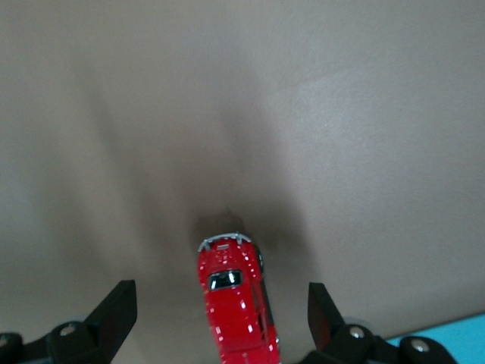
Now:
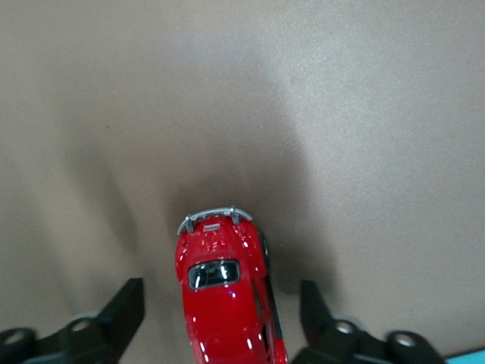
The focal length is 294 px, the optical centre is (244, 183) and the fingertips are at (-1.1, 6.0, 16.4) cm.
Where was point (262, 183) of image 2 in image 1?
[260, 214]
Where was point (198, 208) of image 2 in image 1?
[212, 231]
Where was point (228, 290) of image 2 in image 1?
[234, 290]
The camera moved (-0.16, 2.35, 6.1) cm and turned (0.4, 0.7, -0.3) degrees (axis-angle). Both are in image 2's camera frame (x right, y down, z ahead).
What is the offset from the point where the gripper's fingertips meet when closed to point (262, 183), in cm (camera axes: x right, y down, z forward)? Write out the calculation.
Match in image 1: (260, 214)
Lens distortion: small
Without the rotation = (260, 214) rotated by (-0.4, -0.7, 0.3) degrees = (256, 216)
Parallax in y = 216 − 183 = 33 px
Pixels from centre = 216 − 183 = 33 px
Depth = (focal length × move down − pixels from centre × move ahead) / parallax = (294 × 2.35 − 33 × 6.1) / 33 = (690.9 − 201.3) / 33 = 489.6 / 33 = 14.8 cm
Right of the camera = (x − centre x) × depth / focal length = (262 − 244) × 14.8 / 294 = 0.9 cm
Down from the camera = (y − centre y) × depth / focal length = (183 − 183) × 14.8 / 294 = 0.0 cm
Offset = (right, down, depth) − fingertips = (0.9, 0.0, 14.8) − (-1.1, 6.0, 16.4) = (2.0, -6.0, -1.6) cm
If I closed now, would that point be between the fingertips? no
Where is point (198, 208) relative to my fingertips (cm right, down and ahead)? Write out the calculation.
Match in image 1: (212, 231)
Lens distortion: small
Without the rotation = (212, 231) rotated by (-0.4, -0.7, 0.3) degrees = (208, 233)
Parallax in y = 233 − 208 = 25 px
Pixels from centre = 233 − 183 = 50 px
Depth = (focal length × move down − pixels from centre × move ahead) / parallax = (294 × 2.35 − 50 × 6.1) / 25 = (690.9 − 305) / 25 = 385.9 / 25 = 15.4 cm
Right of the camera = (x − centre x) × depth / focal length = (198 − 244) × 15.4 / 294 = -2.4 cm
Down from the camera = (y − centre y) × depth / focal length = (208 − 183) × 15.4 / 294 = 1.3 cm
Offset = (right, down, depth) − fingertips = (-2.4, 1.3, 15.4) − (-1.1, 6.0, 16.4) = (-1.3, -4.7, -1.0) cm
If I closed now, would that point be between the fingertips? no
